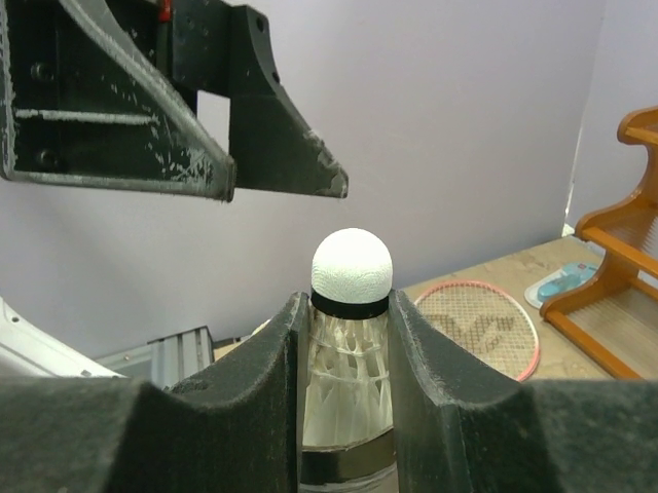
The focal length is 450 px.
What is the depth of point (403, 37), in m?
0.64
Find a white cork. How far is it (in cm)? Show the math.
Location: (353, 271)
Endpoints: (313, 266), (392, 266)
Size in pixels = 392 - 313 = 79 px
True size ~ 2.4 cm
Distance from the camera = focal length * true size / size in pixels = 450 * 2.4 / 79 = 13.7 cm
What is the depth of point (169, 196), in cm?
63.5
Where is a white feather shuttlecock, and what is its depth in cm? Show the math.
Location: (346, 418)
Endpoints: (346, 445), (357, 229)
Size in pixels = sqrt((357 - 346)**2 + (445 - 229)**2) = 216 px
True size ~ 6.9 cm
Distance from the camera = focal length * true size / size in pixels = 450 * 6.9 / 216 = 14.4 cm
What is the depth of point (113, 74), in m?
0.15
